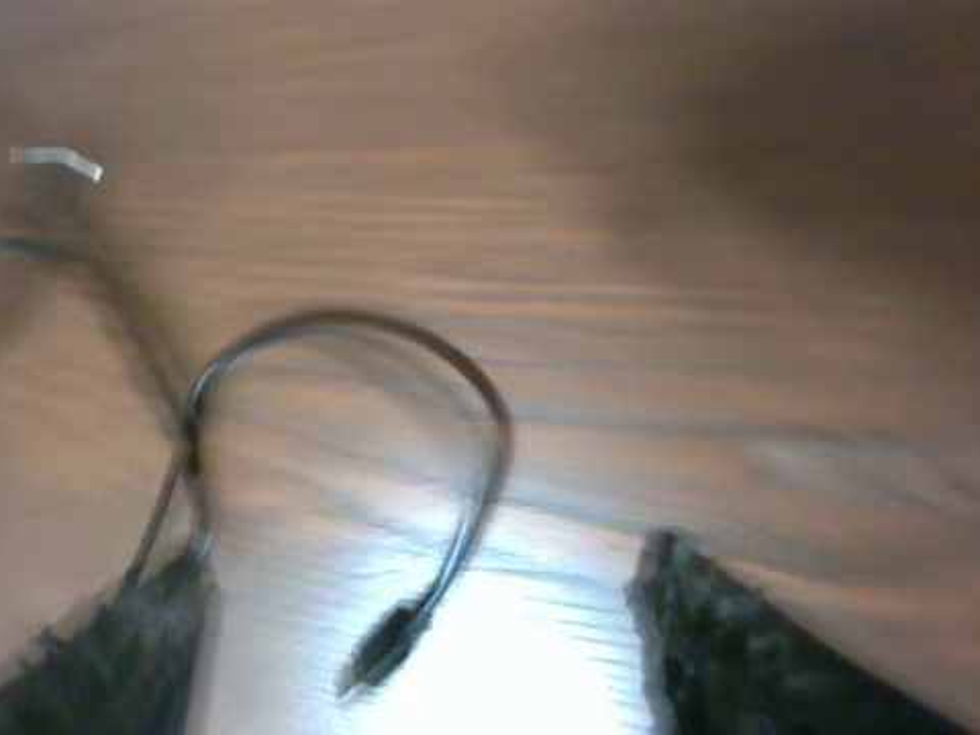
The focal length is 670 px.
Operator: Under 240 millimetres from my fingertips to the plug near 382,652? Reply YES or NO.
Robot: YES
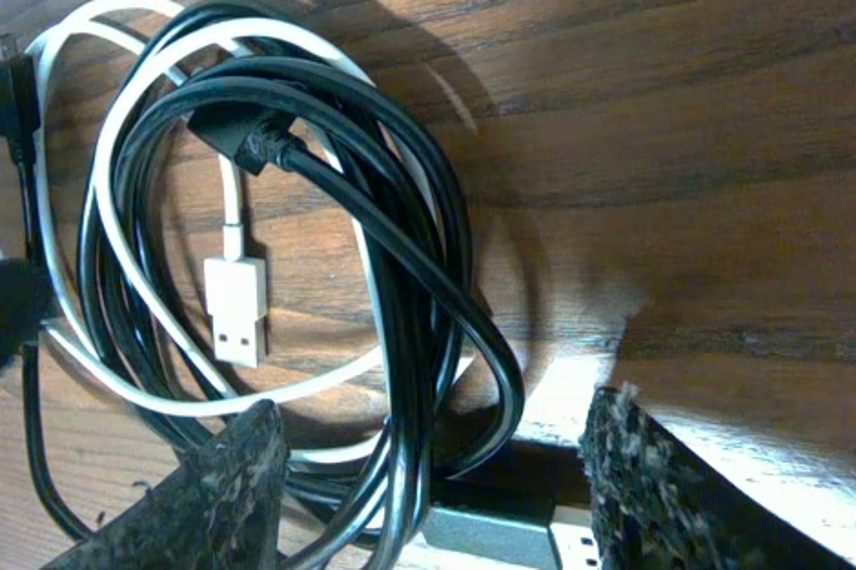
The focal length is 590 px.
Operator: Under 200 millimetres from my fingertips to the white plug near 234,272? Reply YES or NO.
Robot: YES
